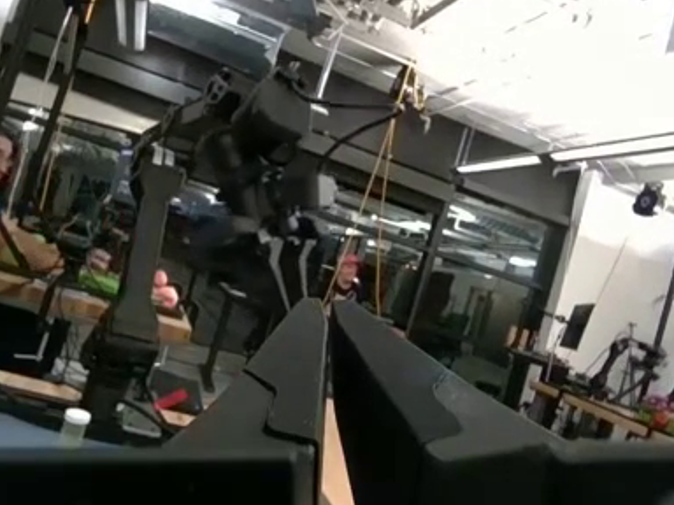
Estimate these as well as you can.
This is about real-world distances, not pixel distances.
Question: distance the point at (504, 218) and the point at (32, 62)
Answer: 3.77 m.

Question: Please estimate how far the point at (673, 55) lies from the point at (35, 32).
Answer: 3.70 m.

Question: Order the point at (504, 218) and the point at (85, 111) by distance to the camera: which is closest?
Answer: The point at (85, 111).

Question: Estimate the distance that separates the point at (341, 360) and the point at (246, 160).
Answer: 0.50 m.

Question: Where along the depth axis is the point at (341, 360), counting from the camera?
Answer: 0.09 m.

Question: Checking: how far is the point at (32, 62) from my camera right now?
Answer: 3.33 m.

